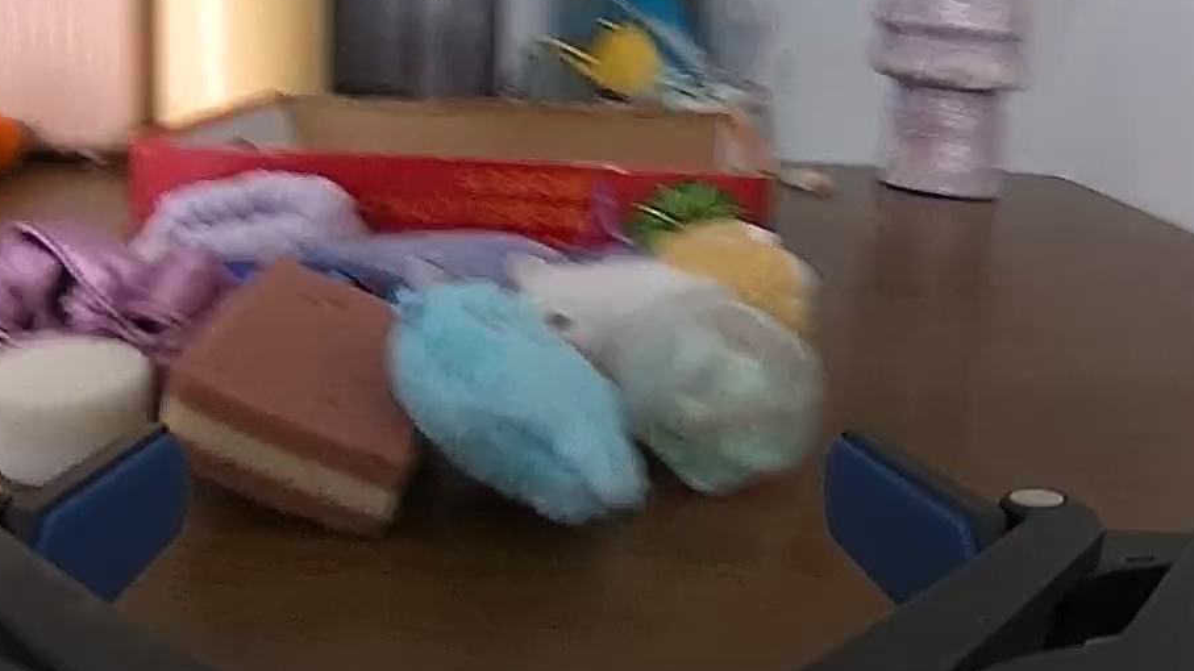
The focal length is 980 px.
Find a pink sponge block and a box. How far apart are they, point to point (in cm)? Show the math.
Pink sponge block: pixel (277, 403), depth ≈ 26.3 cm
Box: pixel (546, 171), depth ≈ 46.6 cm
Gap in the image plane ≈ 10.8 cm
Depth gap = 46.6 - 26.3 = 20.3 cm
Straight-line distance = √(gap in the image plane² + depth gap²) = √(10.8² + 20.3²) = 23.0 cm
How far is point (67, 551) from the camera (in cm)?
10.5
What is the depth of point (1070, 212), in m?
0.72
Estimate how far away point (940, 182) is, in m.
0.77
